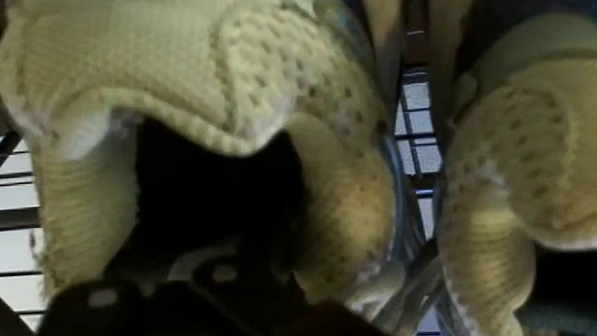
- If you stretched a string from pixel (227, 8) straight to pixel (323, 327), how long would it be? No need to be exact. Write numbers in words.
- Two inches
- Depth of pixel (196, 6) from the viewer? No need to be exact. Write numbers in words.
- Four inches
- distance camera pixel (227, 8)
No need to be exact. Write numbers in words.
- Four inches
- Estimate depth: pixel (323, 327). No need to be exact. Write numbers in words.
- Four inches
